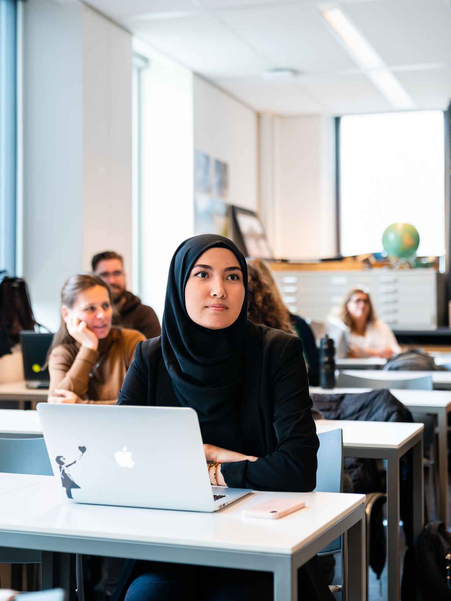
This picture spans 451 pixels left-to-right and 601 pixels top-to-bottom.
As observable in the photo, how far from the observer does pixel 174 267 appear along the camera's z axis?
193 cm

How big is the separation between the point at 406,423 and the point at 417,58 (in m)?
5.07

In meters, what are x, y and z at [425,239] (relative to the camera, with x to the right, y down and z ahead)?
(2.22, -0.68, 8.88)

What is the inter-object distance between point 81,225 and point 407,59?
3.36 metres

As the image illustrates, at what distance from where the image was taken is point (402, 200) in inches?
355

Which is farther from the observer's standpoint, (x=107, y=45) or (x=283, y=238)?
(x=283, y=238)

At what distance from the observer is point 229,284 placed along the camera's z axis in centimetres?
187

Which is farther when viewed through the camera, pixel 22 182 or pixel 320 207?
pixel 320 207

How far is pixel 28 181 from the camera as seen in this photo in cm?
585

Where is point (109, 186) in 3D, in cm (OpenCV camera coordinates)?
(-88, -87, 607)

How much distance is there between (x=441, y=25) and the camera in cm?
616

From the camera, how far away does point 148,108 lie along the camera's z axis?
7.54m

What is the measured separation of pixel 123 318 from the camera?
4.56m

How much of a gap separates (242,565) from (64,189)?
15.6 ft

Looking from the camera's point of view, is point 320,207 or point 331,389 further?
point 320,207

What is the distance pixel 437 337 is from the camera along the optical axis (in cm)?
809

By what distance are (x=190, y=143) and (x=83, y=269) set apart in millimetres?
2256

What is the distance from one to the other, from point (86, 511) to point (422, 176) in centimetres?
801

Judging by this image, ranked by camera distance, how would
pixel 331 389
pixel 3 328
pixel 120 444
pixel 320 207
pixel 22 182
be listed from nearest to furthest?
pixel 120 444 → pixel 331 389 → pixel 3 328 → pixel 22 182 → pixel 320 207

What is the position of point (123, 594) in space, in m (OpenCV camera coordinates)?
(-0.22, 0.63, 1.72)

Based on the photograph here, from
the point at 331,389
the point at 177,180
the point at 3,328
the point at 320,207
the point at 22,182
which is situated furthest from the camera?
the point at 320,207

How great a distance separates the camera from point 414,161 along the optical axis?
8.99 m

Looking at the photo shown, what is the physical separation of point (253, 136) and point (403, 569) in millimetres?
7033
